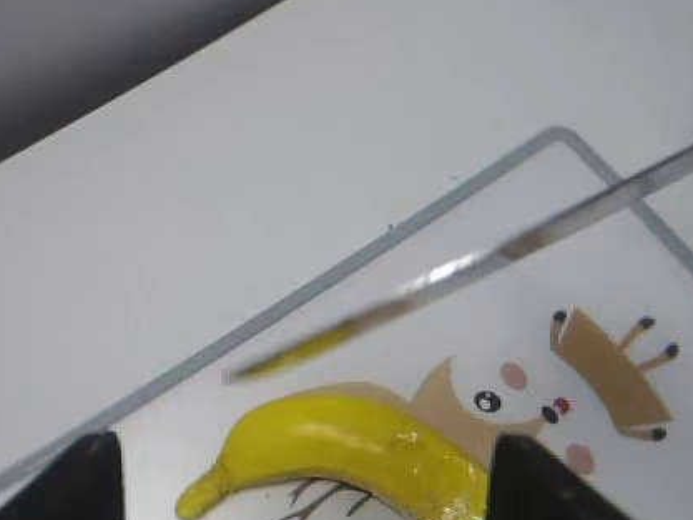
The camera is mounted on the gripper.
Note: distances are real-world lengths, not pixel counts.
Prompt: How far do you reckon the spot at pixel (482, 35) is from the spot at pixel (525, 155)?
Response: Roughly 7.2 centimetres.

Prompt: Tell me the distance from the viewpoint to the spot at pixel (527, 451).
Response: Its depth is about 11.4 centimetres.

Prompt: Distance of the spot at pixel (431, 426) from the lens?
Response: Roughly 33.7 centimetres.

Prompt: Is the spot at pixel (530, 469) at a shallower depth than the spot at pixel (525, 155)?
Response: yes

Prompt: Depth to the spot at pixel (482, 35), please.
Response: That's 43.0 centimetres.

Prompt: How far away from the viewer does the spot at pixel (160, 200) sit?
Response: Maybe 39.4 centimetres.

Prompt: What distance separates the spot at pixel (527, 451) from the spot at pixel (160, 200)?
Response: Best guess: 30.8 centimetres.

